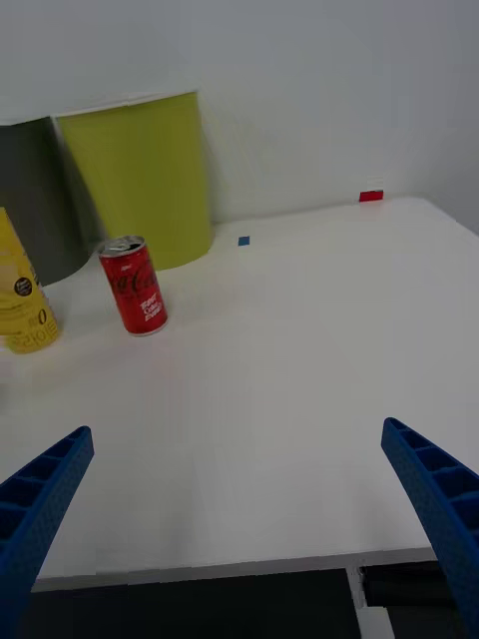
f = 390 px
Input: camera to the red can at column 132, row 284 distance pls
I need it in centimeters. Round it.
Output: About 42 cm.
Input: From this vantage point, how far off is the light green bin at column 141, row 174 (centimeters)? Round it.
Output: 51 cm.
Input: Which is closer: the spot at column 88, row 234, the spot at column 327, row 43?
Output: Looks like the spot at column 327, row 43.
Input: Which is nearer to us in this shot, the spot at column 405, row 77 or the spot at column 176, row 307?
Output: The spot at column 176, row 307 is closer.
